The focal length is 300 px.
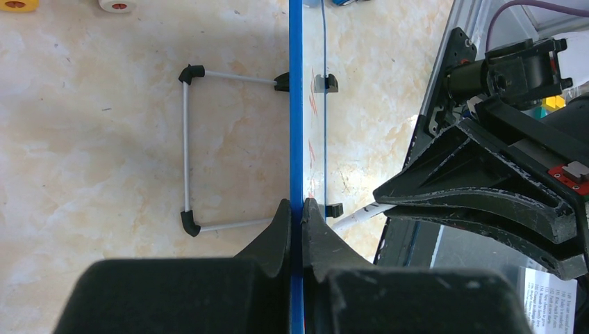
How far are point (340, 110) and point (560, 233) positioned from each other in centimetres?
27.3

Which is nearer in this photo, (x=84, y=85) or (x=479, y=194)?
(x=479, y=194)

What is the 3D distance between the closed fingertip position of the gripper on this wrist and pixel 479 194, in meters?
0.104

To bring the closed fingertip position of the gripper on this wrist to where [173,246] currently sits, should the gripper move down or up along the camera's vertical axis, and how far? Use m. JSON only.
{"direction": "down", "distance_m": 0.054}

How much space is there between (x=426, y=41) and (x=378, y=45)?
11.0 centimetres

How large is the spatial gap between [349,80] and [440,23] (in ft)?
0.773

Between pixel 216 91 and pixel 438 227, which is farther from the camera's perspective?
pixel 438 227

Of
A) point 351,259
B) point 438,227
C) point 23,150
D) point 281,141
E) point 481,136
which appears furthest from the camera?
point 438,227

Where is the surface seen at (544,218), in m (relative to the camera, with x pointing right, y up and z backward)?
(0.115, -0.024, -0.140)

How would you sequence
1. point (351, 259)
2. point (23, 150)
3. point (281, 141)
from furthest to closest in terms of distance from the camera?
point (281, 141), point (23, 150), point (351, 259)

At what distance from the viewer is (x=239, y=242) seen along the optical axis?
312 millimetres

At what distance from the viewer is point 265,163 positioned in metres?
0.327

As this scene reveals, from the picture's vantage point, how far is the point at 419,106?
0.467 m

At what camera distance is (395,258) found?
0.440 meters

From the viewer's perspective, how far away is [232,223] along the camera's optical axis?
308mm

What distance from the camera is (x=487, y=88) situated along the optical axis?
1.424ft

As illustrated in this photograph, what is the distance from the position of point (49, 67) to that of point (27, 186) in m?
0.092

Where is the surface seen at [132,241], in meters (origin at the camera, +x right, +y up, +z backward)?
(-0.145, -0.064, -0.259)

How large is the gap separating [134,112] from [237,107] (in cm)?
9.5

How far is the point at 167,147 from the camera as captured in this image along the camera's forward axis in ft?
0.896

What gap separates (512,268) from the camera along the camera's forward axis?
631 millimetres

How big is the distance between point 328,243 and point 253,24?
29.1 centimetres

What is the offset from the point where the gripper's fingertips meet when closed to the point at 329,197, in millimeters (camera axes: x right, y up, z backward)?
(38, -18, -225)

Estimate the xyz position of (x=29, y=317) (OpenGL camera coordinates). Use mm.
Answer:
(-203, -113, -224)

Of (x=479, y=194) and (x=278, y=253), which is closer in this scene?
(x=278, y=253)

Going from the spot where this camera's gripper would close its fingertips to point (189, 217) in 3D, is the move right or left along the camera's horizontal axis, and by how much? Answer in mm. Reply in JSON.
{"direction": "left", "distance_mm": 102}

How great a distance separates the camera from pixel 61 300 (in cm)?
23.3
